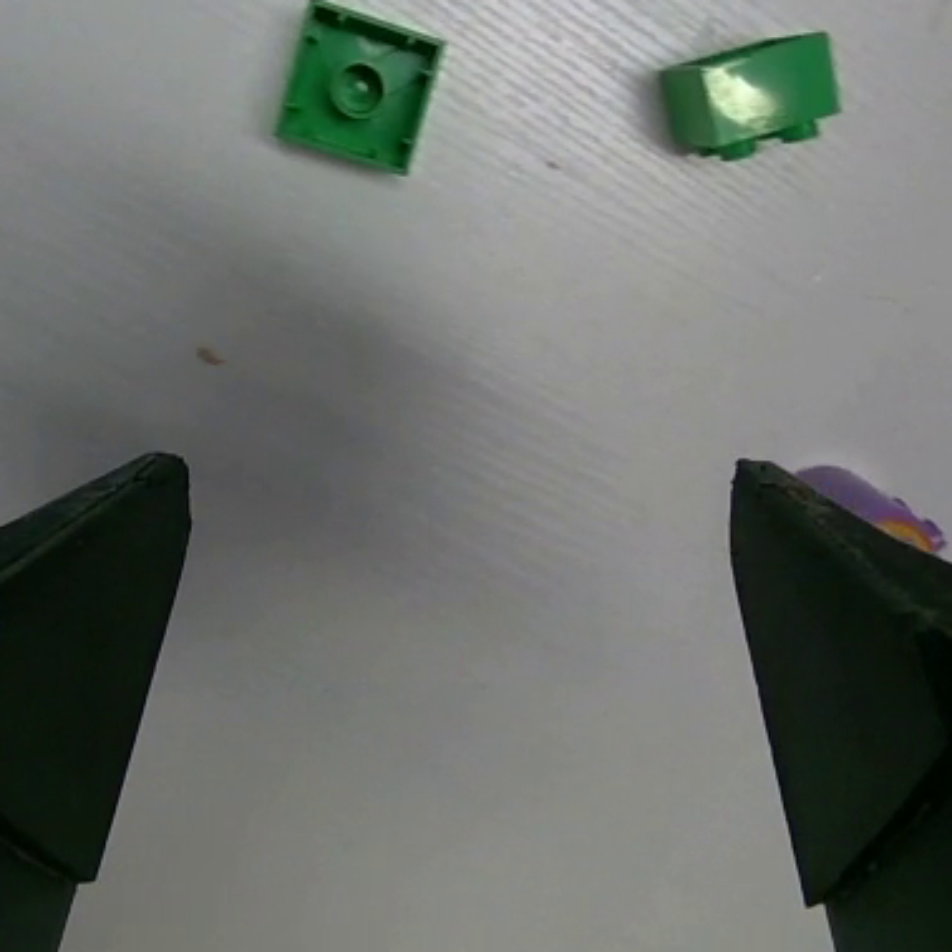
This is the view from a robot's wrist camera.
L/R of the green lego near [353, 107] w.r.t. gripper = left
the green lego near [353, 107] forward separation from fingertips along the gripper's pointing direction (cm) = 11
